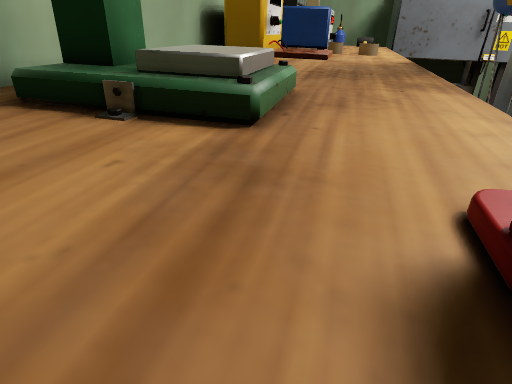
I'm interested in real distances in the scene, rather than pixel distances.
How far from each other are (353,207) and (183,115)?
228 millimetres

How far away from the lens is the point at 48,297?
0.120 m

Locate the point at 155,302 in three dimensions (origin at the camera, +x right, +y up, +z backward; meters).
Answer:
(-0.037, -0.040, -0.119)

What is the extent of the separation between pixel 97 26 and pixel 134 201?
33.9cm

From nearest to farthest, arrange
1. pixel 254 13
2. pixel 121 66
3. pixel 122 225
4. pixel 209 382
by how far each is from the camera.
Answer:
pixel 209 382 → pixel 122 225 → pixel 121 66 → pixel 254 13

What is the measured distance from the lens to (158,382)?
9.2cm

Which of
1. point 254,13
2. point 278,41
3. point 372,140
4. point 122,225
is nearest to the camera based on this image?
point 122,225

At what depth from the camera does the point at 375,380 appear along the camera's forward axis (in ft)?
0.311

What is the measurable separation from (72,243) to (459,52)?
2873mm

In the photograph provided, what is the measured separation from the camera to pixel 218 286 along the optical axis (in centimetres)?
12.7

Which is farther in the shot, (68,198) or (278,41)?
(278,41)

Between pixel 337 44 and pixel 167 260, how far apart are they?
1474mm

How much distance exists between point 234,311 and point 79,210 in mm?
111

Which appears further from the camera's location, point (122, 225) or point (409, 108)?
point (409, 108)

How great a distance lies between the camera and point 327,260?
0.143 metres

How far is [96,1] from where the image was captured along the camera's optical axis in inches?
15.74

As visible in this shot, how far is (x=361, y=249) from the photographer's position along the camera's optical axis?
15.1cm

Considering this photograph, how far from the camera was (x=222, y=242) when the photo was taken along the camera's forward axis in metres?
0.153

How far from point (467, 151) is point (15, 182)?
1.128ft

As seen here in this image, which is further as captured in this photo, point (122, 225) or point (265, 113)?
point (265, 113)

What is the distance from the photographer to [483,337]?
0.109 m

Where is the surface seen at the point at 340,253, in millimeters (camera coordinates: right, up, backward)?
(38, -28, -148)

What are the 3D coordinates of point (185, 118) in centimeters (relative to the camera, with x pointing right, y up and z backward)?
(-7.7, 8.0, -35.4)
